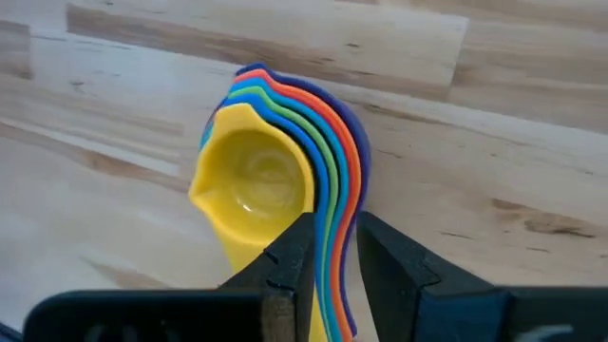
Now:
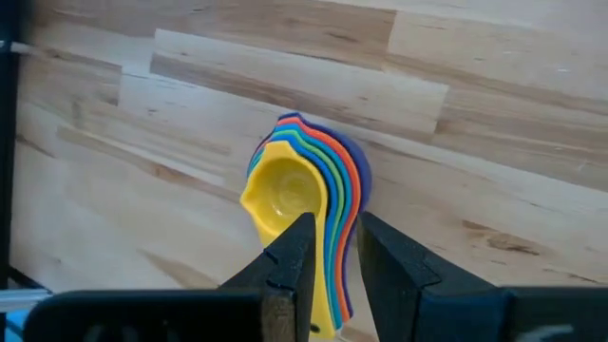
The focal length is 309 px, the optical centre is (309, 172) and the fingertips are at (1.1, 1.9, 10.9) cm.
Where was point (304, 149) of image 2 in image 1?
[275, 115]
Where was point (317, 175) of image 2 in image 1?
[298, 151]
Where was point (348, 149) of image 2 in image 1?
[338, 112]
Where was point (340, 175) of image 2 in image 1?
[330, 150]
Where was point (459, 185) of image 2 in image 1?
[487, 155]
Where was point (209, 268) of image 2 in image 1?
[172, 277]
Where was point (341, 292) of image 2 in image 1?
[339, 304]
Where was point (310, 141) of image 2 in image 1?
[283, 102]
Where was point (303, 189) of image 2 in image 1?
[279, 173]
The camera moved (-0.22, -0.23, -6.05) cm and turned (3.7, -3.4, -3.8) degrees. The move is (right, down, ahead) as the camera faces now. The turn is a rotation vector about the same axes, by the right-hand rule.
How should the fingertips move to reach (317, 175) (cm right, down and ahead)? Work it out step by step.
Match in image 1: (298, 151)
Lens distortion: small
Without the rotation = (298, 151) rotated by (-3.7, 3.4, 3.8) degrees = (317, 171)
Disparity in y = 171 − 175 = -4 px, too small to triangulate
Estimated depth ≈ 18.1 cm
Right of the camera = (x − centre x) × depth ÷ focal length = (317 − 309) × 18.1 ÷ 309 = 0.5 cm
Down from the camera = (y − centre y) × depth ÷ focal length = (175 − 172) × 18.1 ÷ 309 = 0.2 cm
Offset = (right, down, depth) − fingertips = (0.5, 0.2, 18.1) − (1.1, 1.9, 10.9) = (-0.6, -1.7, 7.2) cm
Is that point where the fingertips would close? no
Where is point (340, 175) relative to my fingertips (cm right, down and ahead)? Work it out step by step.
Match in image 1: (330, 150)
Lens distortion: small
Without the rotation = (330, 150) rotated by (-3.7, 3.4, 3.8) degrees = (349, 172)
Disparity in x = 349 − 340 = 9 px, too small to triangulate
Estimated depth ≈ 18.4 cm
Right of the camera = (x − centre x) × depth ÷ focal length = (340 − 309) × 18.4 ÷ 309 = 1.8 cm
Down from the camera = (y − centre y) × depth ÷ focal length = (175 − 172) × 18.4 ÷ 309 = 0.2 cm
Offset = (right, down, depth) − fingertips = (1.8, 0.2, 18.4) − (1.1, 1.9, 10.9) = (0.7, -1.7, 7.5) cm
Is that point where the fingertips would close? no
